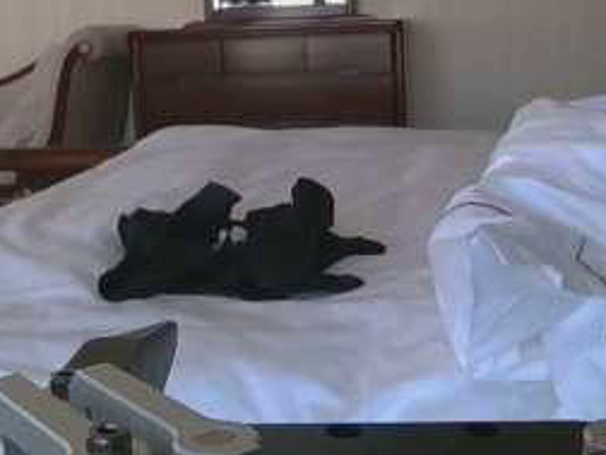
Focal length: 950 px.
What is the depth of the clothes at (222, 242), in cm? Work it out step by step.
Physical span ≈ 28.3 cm
Edge pixels: (123, 248), (359, 235)
Apparent span = √((359 - 123)² + (248 - 235)²) = 236 px
Distance = focal length · physical span / apparent span = 950 · 28.3 / 236 = 113.9 cm
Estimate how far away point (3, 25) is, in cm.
440.0
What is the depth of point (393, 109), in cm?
379.7
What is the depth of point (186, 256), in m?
1.06
